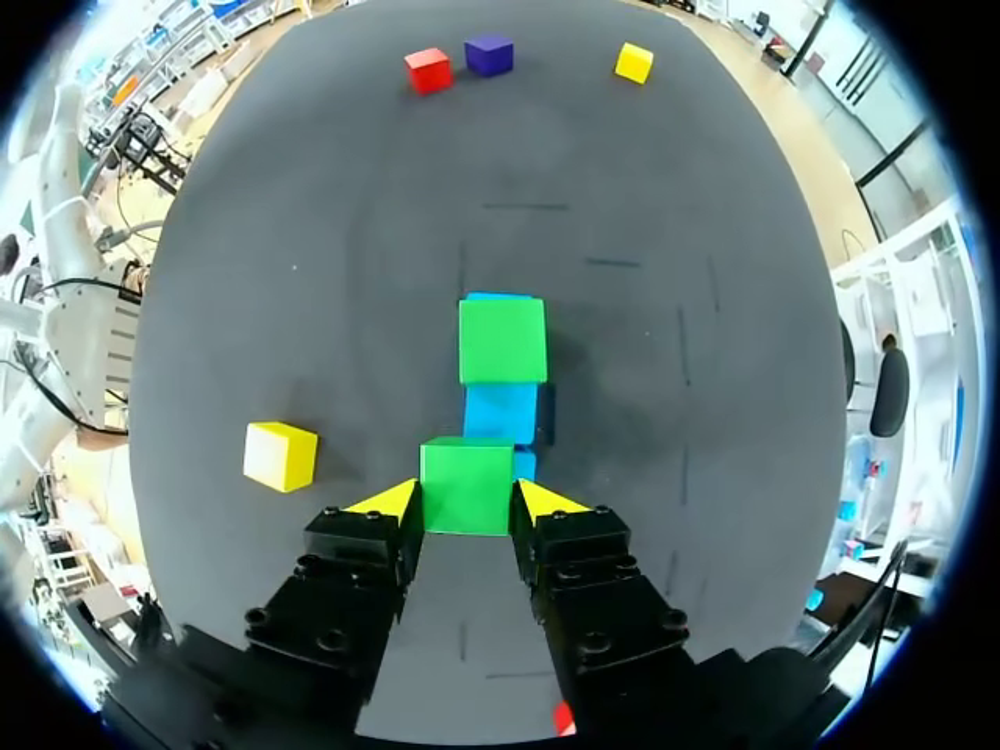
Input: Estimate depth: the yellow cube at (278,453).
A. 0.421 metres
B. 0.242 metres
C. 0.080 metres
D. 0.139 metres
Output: D. 0.139 metres
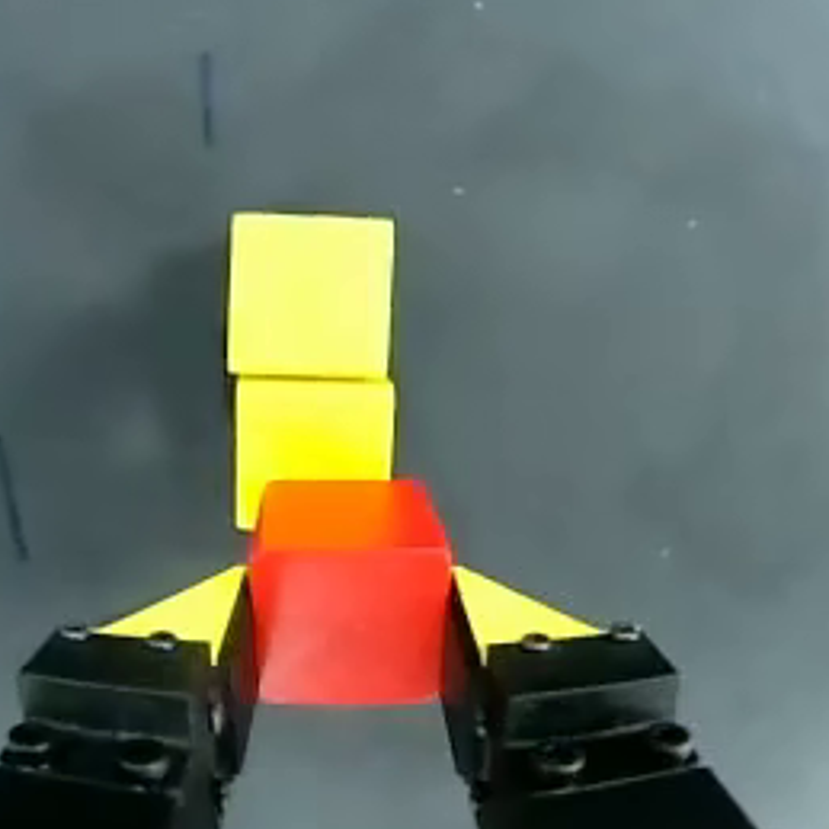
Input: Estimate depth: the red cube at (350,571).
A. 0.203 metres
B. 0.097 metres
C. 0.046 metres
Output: B. 0.097 metres
